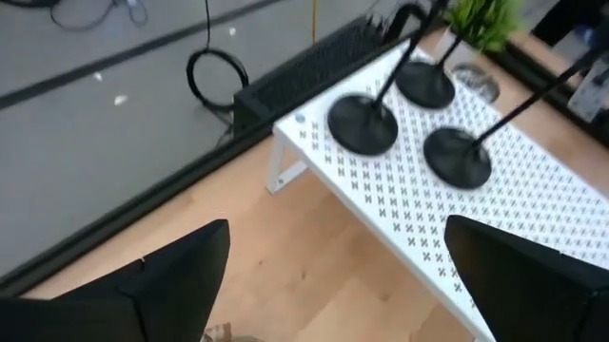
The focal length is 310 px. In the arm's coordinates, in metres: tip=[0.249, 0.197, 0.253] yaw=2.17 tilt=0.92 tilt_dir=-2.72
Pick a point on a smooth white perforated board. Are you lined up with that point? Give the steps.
Smooth white perforated board: at (534, 200)
Where the gripper would land if lowered vertically: (263, 316)
Error right in the picture: about 0.238 m
Error up in the picture: about 0.092 m
Picture right, in the arm's axes = (cos(yaw), sin(yaw)) = (cos(2.17), sin(2.17)) = (-0.564, 0.826)
Picture up, in the arm's axes = (-sin(yaw), cos(yaw)) = (-0.826, -0.564)
Move = error right * picture right + error up * picture up = 0.238 * (-0.564, 0.826) + 0.092 * (-0.826, -0.564) = (-0.210, 0.145) m
New position = tip + move = (0.249, 0.197) + (-0.210, 0.145) = (0.039, 0.342) m
Length of the move = sqrt((-0.210)^2 + 0.145^2) = 0.255 m
Lined up (within 0.02 m)? 0.255 >= 0.02, so no
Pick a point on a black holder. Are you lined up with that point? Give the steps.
Black holder: at (363, 123)
Where the gripper would land if lowered vertically: (263, 316)
Error right in the picture: about 0.060 m
Error up in the picture: about 0.139 m
Picture right, in the arm's axes = (cos(yaw), sin(yaw)) = (cos(2.17), sin(2.17)) = (-0.564, 0.826)
Picture up, in the arm's axes = (-sin(yaw), cos(yaw)) = (-0.826, -0.564)
Move = error right * picture right + error up * picture up = 0.060 * (-0.564, 0.826) + 0.139 * (-0.826, -0.564) = (-0.149, -0.029) m
New position = tip + move = (0.249, 0.197) + (-0.149, -0.029) = (0.100, 0.168) m
Length of the move = sqrt((-0.149)^2 + (-0.029)^2) = 0.152 m
Lined up (within 0.02 m)? 0.152 >= 0.02, so no
